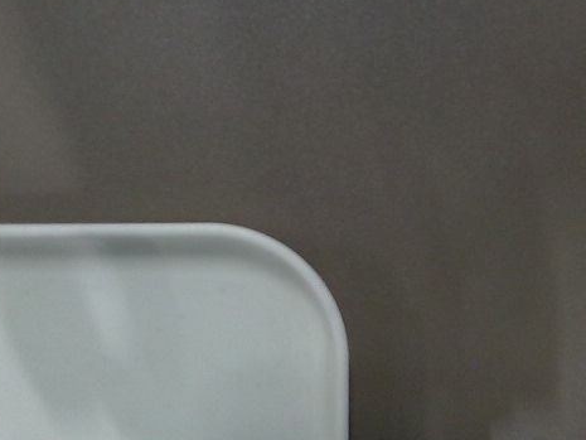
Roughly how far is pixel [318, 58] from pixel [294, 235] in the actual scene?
47 mm
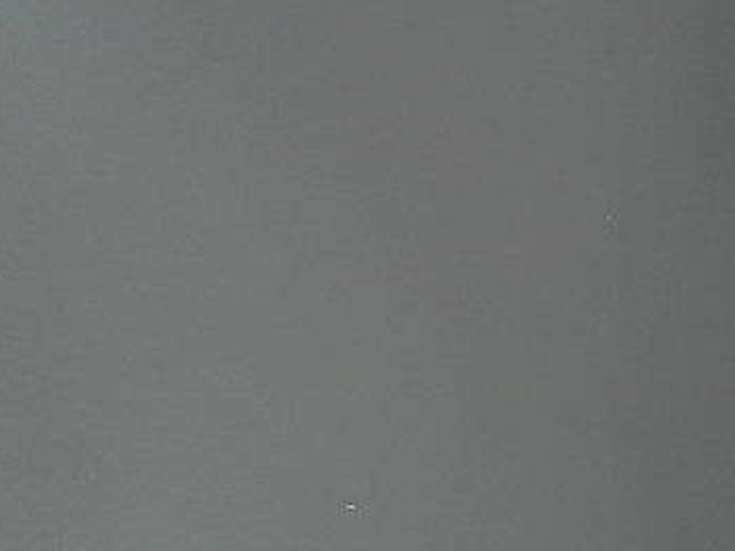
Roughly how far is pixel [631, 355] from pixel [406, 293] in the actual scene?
91 mm
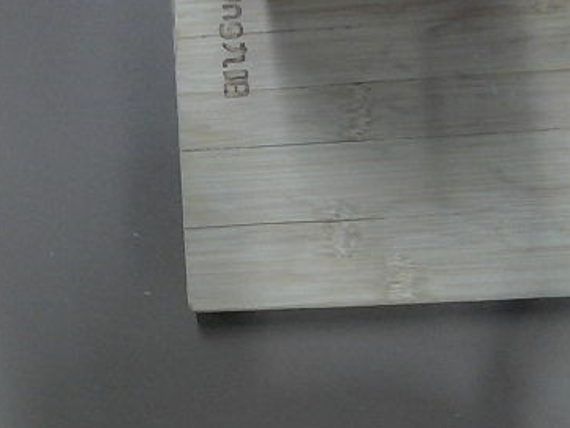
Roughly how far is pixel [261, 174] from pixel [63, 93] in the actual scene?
92 mm
